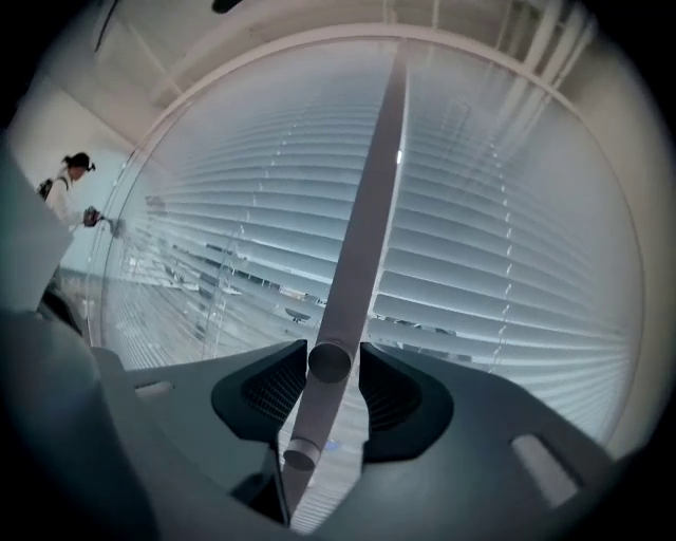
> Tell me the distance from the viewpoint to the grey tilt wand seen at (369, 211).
roughly 4.6 inches
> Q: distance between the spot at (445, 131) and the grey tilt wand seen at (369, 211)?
roughly 8.1 inches
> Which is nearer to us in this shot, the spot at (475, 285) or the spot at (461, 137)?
the spot at (475, 285)
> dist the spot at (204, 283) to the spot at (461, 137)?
roughly 17.2 inches
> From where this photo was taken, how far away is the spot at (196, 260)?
roughly 8.5 inches
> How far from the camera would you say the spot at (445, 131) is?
roughly 6.4 inches
